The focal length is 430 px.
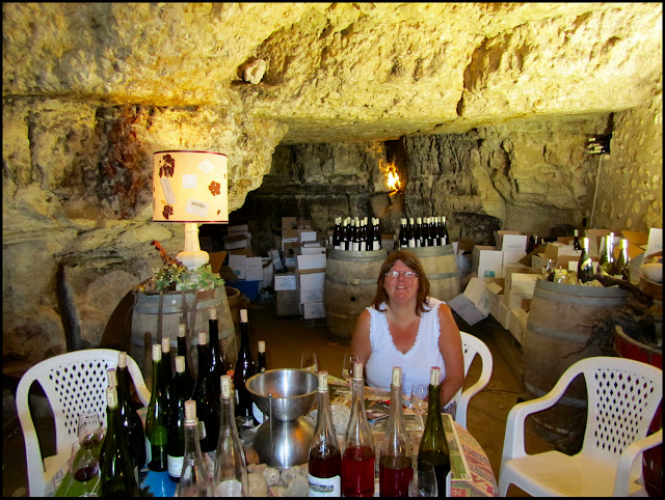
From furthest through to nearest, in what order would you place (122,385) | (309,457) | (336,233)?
(336,233) > (122,385) > (309,457)

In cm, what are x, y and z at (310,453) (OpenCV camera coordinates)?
(-6, 56, 119)

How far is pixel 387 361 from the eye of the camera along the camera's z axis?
6.91 feet

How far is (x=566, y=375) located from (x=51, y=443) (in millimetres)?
3101

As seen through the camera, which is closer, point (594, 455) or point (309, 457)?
point (309, 457)

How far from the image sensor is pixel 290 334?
16.6ft

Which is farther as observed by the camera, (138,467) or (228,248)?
(228,248)

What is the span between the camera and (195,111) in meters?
3.22

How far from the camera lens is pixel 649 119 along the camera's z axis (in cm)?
321

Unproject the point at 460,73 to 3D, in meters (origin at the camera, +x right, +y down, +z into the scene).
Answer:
(1.02, -1.41, 3.46)

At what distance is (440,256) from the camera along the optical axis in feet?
14.7

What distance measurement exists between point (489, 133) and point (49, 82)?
3.98 metres

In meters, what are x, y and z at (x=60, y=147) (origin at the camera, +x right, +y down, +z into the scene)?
(-1.76, -0.66, 2.81)

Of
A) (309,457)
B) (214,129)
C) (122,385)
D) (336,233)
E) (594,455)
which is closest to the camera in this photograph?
(309,457)

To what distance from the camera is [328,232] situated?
7.25m

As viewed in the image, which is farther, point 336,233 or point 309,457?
point 336,233

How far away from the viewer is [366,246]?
4859 millimetres

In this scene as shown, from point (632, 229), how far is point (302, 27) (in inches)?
116

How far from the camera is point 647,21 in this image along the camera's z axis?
9.26 feet

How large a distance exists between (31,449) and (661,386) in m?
2.45

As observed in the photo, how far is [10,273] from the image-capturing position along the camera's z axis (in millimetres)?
3041

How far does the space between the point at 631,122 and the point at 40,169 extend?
14.1 feet

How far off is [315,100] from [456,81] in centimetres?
115
